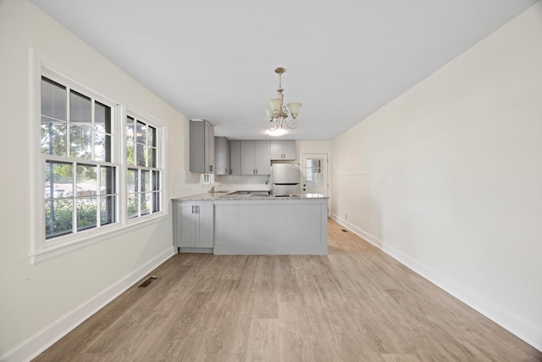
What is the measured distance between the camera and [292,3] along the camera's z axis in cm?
155

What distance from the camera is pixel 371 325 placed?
1883 millimetres

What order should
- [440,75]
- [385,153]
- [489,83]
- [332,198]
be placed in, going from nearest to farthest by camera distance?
[489,83] → [440,75] → [385,153] → [332,198]

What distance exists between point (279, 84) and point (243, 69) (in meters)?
0.51

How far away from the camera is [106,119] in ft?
7.89

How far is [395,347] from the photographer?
1637mm

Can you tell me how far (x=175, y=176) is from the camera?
12.5ft

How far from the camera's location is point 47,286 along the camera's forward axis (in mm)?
1669

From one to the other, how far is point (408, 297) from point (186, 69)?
3141 mm

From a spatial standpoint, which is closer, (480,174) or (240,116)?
(480,174)

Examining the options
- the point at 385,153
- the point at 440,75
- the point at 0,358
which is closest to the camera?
the point at 0,358

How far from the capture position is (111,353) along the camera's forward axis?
158cm

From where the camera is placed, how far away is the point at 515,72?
5.77ft

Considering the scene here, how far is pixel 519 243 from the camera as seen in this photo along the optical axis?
5.69ft

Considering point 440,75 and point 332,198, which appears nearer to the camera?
point 440,75

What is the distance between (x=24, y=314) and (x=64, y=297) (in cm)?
30

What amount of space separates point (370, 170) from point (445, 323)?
2.72 meters

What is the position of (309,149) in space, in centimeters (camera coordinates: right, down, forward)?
(109, -89, 678)

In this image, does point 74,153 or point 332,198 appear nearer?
point 74,153

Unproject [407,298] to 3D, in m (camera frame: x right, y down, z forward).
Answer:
(1.30, 1.12, 2.28)

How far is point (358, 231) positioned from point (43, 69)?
16.0 ft

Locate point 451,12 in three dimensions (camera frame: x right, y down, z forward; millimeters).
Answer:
(1239, -1155, 1639)

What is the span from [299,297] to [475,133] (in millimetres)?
2168
